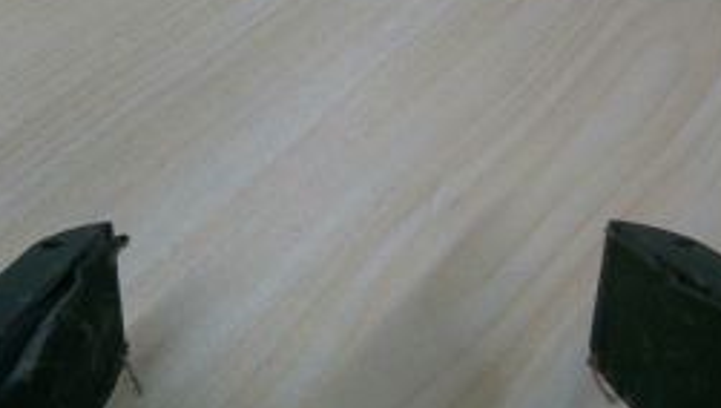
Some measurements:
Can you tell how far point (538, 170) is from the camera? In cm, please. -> About 14.5 centimetres
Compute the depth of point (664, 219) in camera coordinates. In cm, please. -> About 14.6 centimetres
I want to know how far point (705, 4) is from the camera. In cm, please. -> About 17.9 centimetres
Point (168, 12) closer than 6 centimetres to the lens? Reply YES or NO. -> NO
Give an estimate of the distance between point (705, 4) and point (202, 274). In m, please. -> About 0.155 metres
